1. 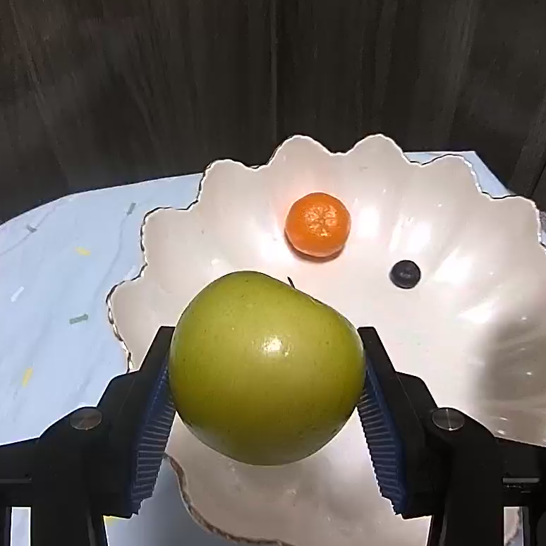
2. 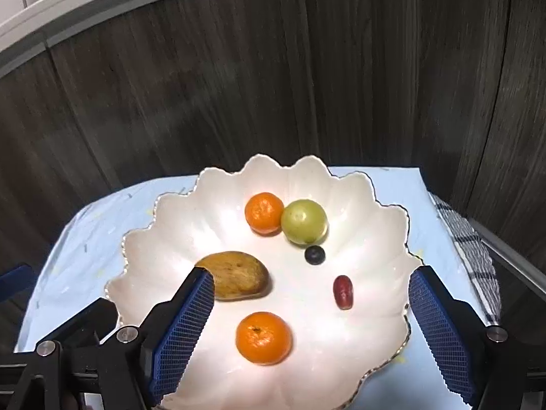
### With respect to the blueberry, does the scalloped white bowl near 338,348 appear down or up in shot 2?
down

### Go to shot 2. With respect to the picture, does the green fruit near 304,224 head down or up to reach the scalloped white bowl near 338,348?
down

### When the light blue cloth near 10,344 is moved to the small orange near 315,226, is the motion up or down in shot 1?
up

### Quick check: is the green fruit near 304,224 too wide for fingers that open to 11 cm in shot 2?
no

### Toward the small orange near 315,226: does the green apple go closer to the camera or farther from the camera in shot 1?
farther

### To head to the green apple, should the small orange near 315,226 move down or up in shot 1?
down

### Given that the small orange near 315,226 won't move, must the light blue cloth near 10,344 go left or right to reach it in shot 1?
right

